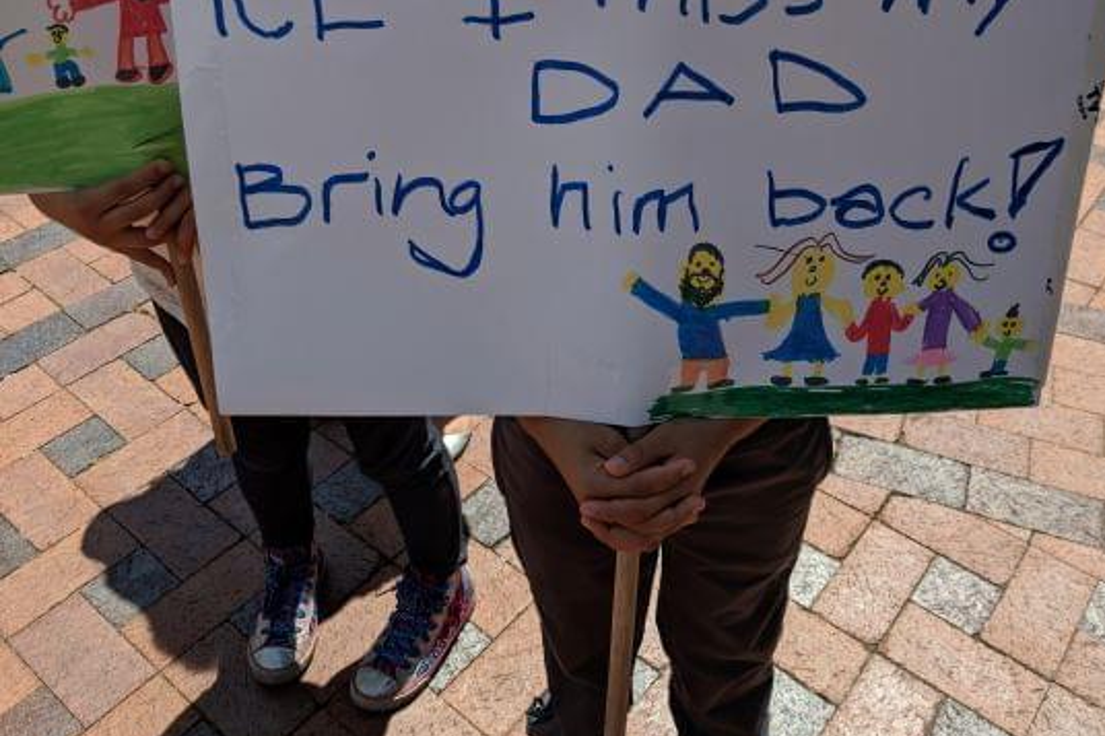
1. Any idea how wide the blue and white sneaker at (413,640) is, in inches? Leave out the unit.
3.1
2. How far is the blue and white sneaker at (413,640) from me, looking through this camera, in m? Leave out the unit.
1.906
